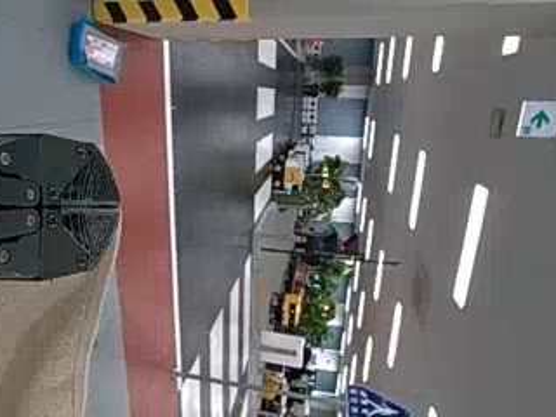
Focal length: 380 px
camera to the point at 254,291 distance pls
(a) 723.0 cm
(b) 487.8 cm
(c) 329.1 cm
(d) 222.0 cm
(a) 723.0 cm
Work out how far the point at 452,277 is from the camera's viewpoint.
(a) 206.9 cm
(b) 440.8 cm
(b) 440.8 cm
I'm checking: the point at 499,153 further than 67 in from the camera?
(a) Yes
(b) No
(a) Yes
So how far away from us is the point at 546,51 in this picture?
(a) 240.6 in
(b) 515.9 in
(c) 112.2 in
(c) 112.2 in
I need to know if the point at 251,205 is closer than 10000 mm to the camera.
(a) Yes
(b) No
(a) Yes
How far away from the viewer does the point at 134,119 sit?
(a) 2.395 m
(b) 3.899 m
(a) 2.395 m
